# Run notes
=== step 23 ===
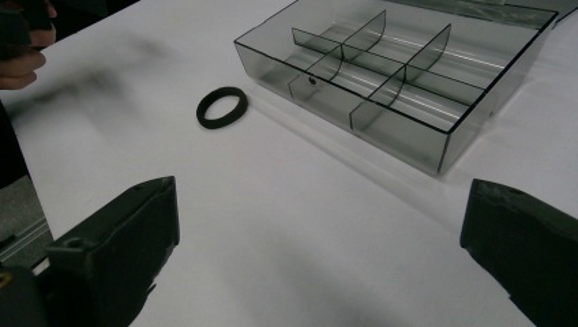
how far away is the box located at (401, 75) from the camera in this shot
0.204 metres
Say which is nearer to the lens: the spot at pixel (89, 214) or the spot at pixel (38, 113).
The spot at pixel (89, 214)
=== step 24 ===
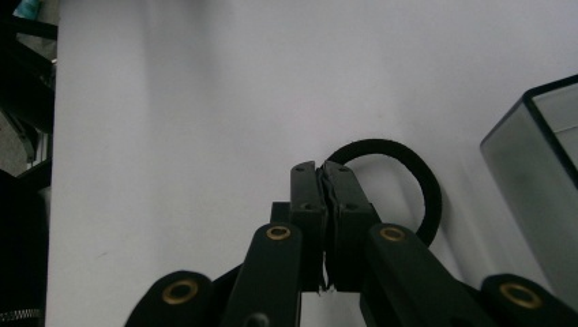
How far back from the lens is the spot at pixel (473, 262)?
0.103 metres
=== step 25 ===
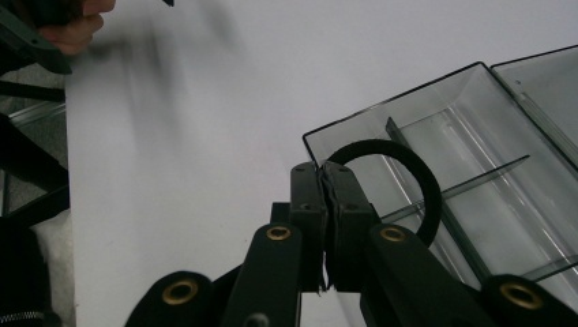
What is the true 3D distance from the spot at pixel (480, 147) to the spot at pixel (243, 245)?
0.179 metres
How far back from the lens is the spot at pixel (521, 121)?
0.178 metres
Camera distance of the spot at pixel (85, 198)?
0.249 metres
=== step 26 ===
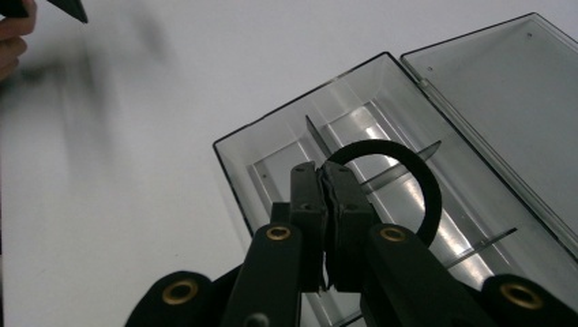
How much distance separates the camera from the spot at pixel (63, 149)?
0.266 metres
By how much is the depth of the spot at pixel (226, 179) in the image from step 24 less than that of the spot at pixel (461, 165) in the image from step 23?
0.038 metres
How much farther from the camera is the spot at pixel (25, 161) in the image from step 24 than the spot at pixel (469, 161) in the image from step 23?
1.165 metres
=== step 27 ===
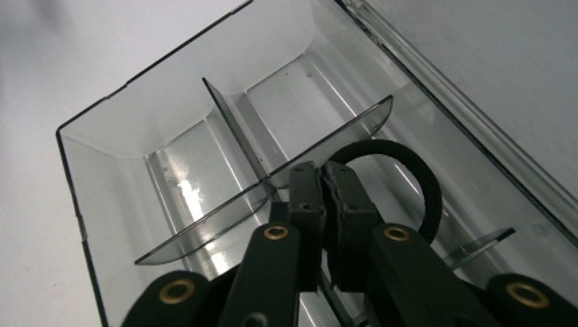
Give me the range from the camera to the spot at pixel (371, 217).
0.070 metres
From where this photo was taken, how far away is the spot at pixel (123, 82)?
0.186 metres
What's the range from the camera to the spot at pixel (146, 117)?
0.138 metres
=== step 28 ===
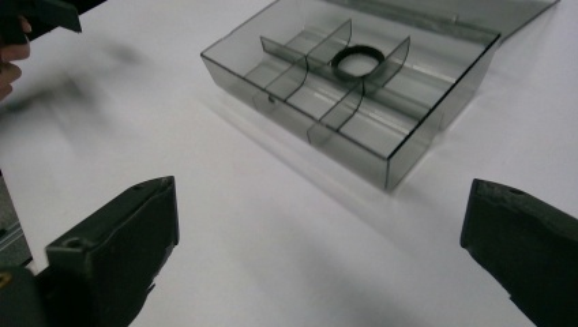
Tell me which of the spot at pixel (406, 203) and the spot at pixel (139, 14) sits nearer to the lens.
The spot at pixel (406, 203)
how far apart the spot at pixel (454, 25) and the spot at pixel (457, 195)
0.116 metres
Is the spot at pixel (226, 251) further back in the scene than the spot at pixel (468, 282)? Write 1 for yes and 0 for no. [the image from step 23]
1
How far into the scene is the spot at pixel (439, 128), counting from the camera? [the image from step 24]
0.120 metres
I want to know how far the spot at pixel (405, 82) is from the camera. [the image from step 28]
0.233 metres
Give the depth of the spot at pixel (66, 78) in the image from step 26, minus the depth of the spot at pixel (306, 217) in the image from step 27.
0.233 metres
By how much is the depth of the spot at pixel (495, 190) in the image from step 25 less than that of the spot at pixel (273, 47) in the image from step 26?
0.071 metres
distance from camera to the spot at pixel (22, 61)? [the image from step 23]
0.290 metres
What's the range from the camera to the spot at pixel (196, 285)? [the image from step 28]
0.180 metres
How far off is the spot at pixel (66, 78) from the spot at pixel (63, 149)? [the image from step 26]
0.090 metres
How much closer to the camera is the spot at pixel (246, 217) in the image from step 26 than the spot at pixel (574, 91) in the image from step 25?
0.051 metres
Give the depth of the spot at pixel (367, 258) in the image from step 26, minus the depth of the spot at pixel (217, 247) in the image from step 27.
-0.066 metres
